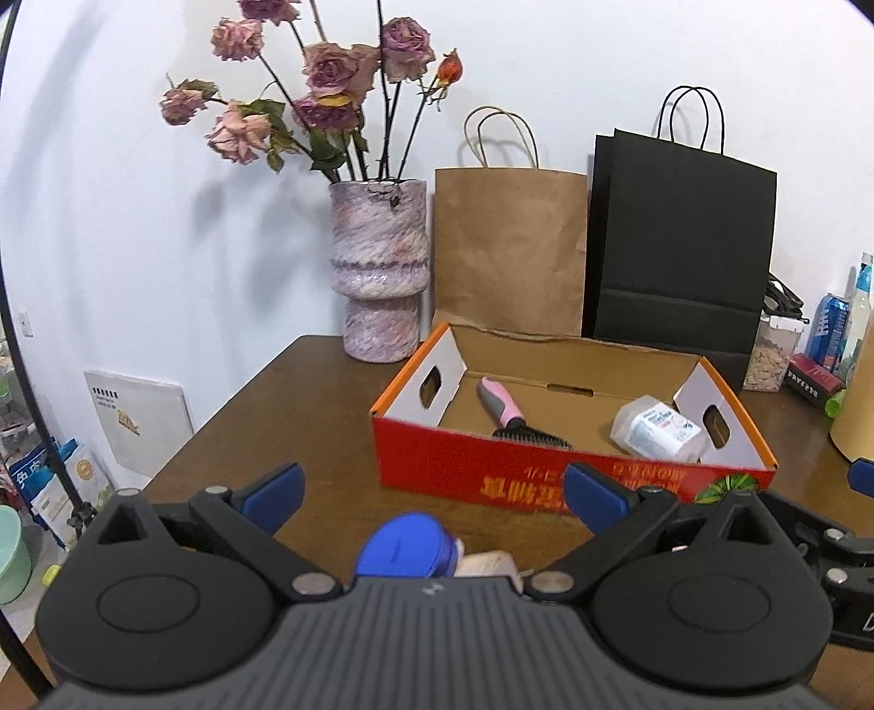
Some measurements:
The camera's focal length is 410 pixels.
Suppose the image were accidentally flipped left-to-right. On which side of centre would the black paper bag seen at (681, 220) then be, left or right?
=> left
Suppose the image is mirrored across its horizontal midline. Is the black paper bag seen at (681, 220) then right or left of centre?
=> right
